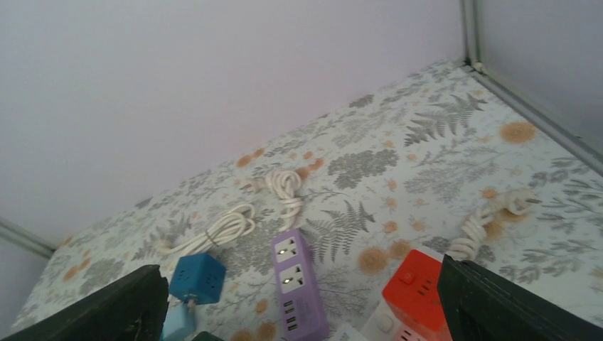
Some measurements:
Input: If the aim is to nudge the red cube socket near (411, 296) so it ends up nearer the blue cube socket near (200, 273), should the gripper contact the red cube socket near (411, 296) on its left or right side from the camera's perspective?
Options: left | right
Output: right
Input: After turning the printed photo 180 degrees, which side of the blue cube socket near (200, 273) is the red cube socket near (411, 296) on, left or right?
Options: left | right
Output: left
Input: A robot reported the blue cube socket near (200, 273) as the more distant object compared with the red cube socket near (411, 296). Was that report accurate?
Options: no | yes
Output: yes
